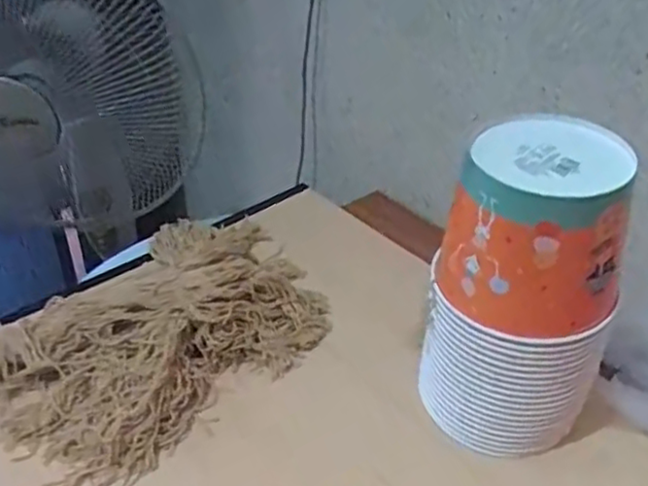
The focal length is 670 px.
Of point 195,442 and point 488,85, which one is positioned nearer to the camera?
point 195,442

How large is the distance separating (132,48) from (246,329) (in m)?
0.708

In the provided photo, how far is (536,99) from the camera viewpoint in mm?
846

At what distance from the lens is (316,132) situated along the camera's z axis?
4.080 ft

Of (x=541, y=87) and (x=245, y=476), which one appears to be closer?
(x=245, y=476)

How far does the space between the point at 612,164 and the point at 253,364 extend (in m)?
0.415

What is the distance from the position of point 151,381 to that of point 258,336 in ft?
0.434

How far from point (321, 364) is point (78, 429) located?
0.835 feet

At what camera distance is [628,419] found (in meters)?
0.664

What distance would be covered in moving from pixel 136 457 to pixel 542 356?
37.9 cm

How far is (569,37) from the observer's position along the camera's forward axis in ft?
2.550

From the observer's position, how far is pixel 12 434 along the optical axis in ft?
2.127

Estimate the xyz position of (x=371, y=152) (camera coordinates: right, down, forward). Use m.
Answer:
(0.078, -0.149, 1.104)

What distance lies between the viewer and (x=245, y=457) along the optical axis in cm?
64.4

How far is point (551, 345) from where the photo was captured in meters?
0.560

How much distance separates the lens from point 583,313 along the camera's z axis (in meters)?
0.551

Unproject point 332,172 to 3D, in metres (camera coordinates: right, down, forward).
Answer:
(0.015, -0.125, 1.192)

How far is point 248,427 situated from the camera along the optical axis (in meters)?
0.672

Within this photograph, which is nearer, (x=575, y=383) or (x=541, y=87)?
(x=575, y=383)

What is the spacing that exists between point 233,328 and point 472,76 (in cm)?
47.0

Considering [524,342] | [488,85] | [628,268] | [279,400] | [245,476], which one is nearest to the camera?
[524,342]

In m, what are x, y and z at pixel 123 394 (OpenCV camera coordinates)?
(-0.193, 0.146, 0.652)

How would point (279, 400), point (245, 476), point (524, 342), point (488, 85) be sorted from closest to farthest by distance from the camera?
1. point (524, 342)
2. point (245, 476)
3. point (279, 400)
4. point (488, 85)
